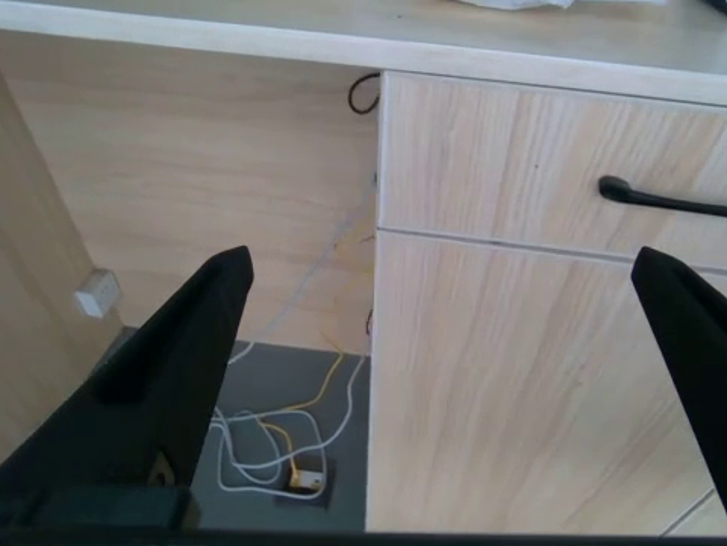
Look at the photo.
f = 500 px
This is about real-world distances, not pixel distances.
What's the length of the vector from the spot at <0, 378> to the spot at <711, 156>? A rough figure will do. My estimate is 49 inches.
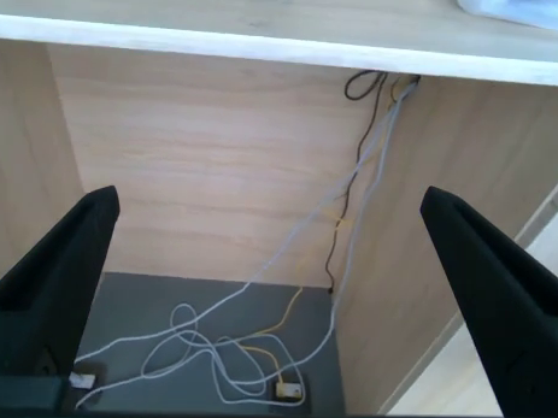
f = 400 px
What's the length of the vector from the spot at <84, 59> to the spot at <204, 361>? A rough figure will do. My estimate is 32 inches.
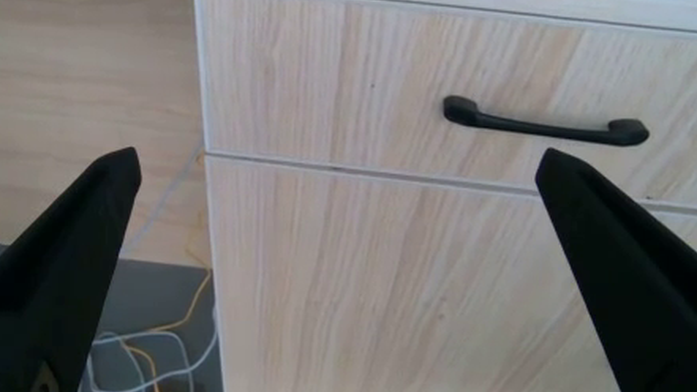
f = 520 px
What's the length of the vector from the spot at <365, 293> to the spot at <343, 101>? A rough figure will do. My estimate is 8 inches.
